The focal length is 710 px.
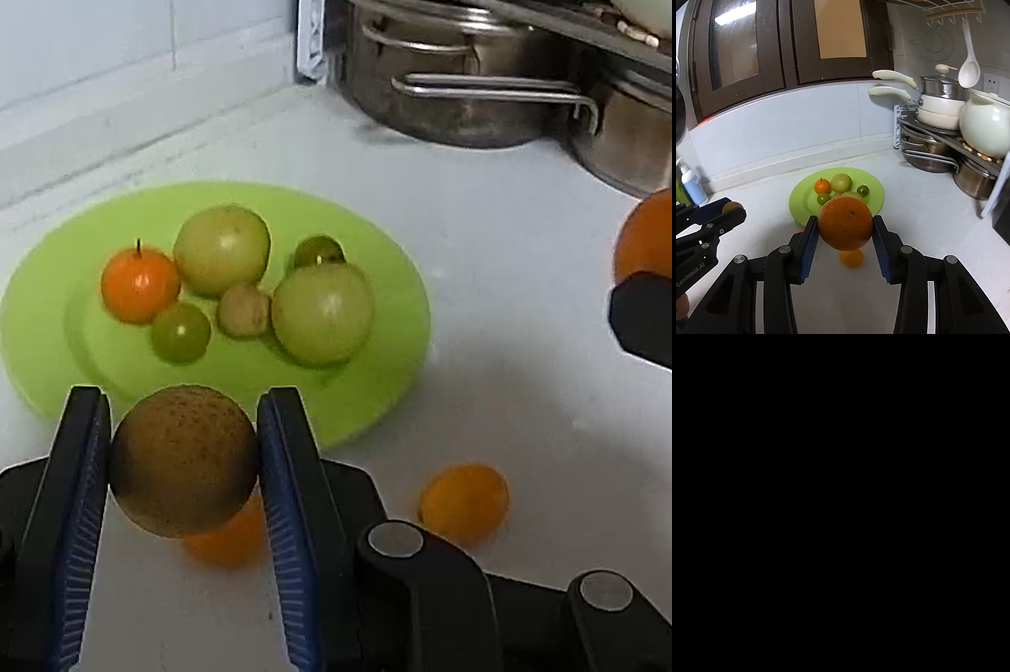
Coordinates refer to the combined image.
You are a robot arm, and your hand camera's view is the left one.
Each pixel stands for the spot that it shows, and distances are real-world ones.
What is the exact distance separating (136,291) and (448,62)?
290 mm

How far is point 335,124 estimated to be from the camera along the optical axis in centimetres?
55.1

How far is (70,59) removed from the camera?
1.410 ft

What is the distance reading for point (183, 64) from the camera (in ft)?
1.67

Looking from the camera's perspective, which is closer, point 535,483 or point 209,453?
point 209,453

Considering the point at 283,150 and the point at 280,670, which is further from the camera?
the point at 283,150

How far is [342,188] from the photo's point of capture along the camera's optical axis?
0.48 meters

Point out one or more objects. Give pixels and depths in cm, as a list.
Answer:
- green plate (375, 369): 33.4 cm
- brown round fruit (183, 457): 10.6 cm

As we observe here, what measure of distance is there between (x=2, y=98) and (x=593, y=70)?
43.2 cm

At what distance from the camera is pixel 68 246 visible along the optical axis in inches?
14.81

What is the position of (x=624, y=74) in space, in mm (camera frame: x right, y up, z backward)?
(222, 180, -467)

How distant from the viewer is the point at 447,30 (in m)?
0.47

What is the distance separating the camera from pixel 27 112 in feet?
1.39

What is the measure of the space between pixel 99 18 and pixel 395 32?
218mm

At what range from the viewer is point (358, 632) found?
0.07m

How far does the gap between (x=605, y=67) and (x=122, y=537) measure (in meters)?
0.45

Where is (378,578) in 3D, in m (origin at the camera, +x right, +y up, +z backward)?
(0.006, -0.028, -0.078)

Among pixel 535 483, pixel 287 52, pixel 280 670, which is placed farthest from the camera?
pixel 287 52
